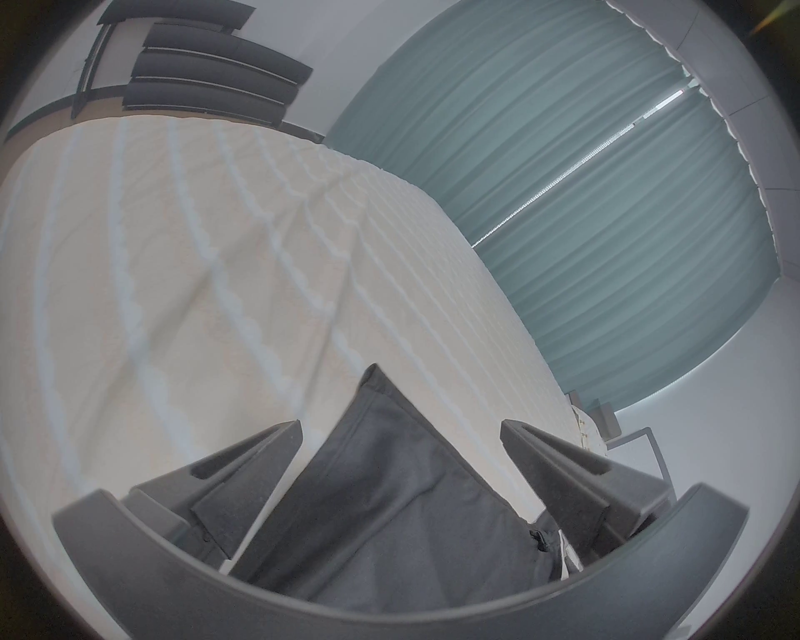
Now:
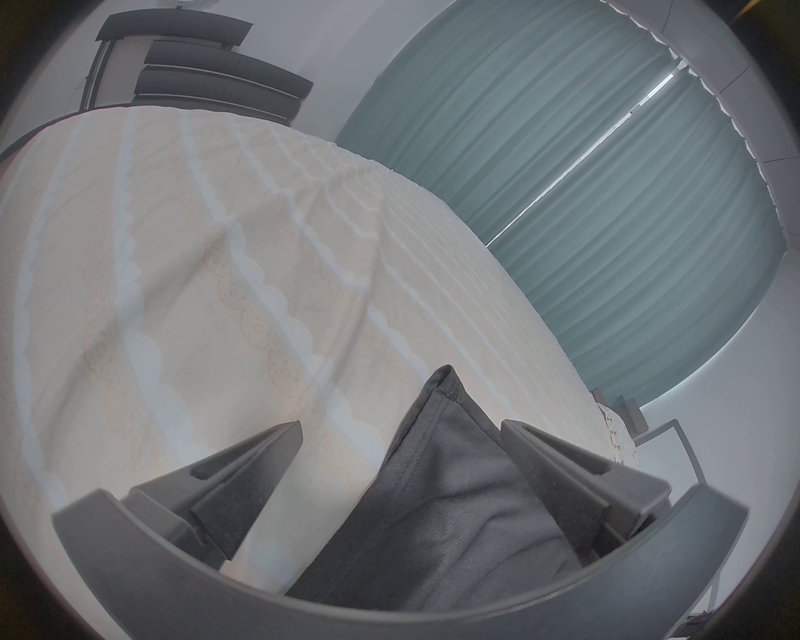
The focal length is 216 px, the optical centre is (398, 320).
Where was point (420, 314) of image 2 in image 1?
[382, 332]
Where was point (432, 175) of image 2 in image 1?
[426, 169]
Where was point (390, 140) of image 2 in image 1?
[387, 130]
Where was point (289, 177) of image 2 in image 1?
[271, 194]
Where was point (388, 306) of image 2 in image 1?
[352, 326]
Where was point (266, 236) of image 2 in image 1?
[245, 268]
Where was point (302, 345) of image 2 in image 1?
[274, 369]
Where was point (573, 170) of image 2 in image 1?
[568, 176]
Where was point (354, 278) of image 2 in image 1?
[322, 302]
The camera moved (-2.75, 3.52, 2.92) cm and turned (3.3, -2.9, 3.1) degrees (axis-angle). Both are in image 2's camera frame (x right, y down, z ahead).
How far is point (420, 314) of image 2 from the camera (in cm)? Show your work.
Same point in image 1: (382, 332)
Lens distortion: small
Without the rotation = (382, 332) rotated by (-3.3, 2.9, -3.1) degrees = (394, 345)
Shift in y = 345 - 314 = 31 px
Pixels from centre = 345 - 320 = 25 px
Depth = (focal length * move down - pixels from centre * move ahead) / shift = (216 * 3.52 - 25 * 2.92) / 31 = (760.32 - 73) / 31 = 687.32 / 31 = 22.2 cm
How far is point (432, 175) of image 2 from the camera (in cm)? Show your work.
Same point in image 1: (426, 169)
Lens distortion: too large to triangulate
Estimated depth ≈ 133.4 cm
